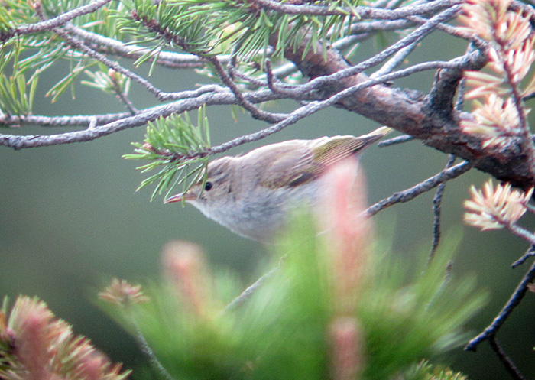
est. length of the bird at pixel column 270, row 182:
11 centimeters
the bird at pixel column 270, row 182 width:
4 centimeters
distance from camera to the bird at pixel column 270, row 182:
33 centimeters
